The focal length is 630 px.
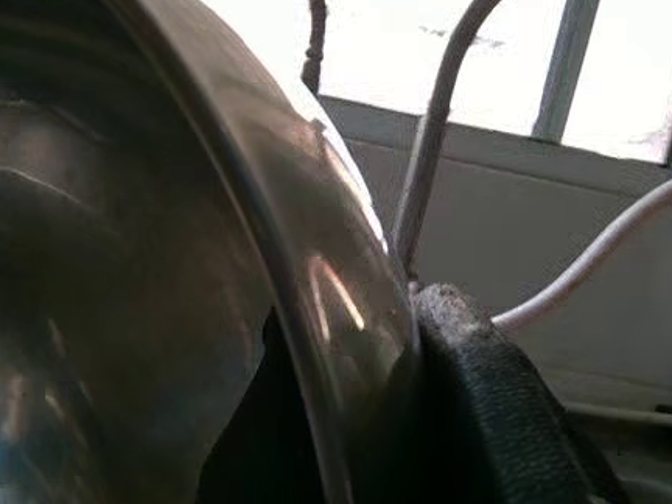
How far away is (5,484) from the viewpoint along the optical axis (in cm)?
14.9

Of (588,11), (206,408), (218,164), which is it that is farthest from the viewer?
(588,11)

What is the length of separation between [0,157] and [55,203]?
16 mm

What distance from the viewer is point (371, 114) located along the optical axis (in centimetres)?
52.7

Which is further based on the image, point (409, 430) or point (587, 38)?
point (587, 38)

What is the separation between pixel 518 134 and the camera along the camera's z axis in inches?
20.66

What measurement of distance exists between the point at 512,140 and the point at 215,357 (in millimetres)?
443

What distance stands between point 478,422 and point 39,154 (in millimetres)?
114

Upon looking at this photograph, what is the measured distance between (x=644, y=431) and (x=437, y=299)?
47.6cm

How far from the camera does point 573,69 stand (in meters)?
0.527

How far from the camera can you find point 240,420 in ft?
0.214

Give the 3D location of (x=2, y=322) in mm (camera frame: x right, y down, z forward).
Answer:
(-79, 17, 149)

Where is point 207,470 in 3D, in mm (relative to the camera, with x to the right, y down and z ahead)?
(-12, 21, 61)

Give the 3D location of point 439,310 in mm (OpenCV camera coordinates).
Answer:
(14, 8, 85)

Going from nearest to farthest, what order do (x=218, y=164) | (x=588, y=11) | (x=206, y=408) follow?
(x=218, y=164) → (x=206, y=408) → (x=588, y=11)

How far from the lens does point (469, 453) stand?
2.55 inches

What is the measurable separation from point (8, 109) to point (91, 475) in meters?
0.084

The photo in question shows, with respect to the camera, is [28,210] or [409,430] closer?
[409,430]

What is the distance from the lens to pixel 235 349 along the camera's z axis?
4.95 inches

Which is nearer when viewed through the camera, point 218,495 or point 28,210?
point 218,495

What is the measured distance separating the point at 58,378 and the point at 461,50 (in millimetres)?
289

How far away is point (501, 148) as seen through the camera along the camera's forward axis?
51.3 centimetres

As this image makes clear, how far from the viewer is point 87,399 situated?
0.474 ft
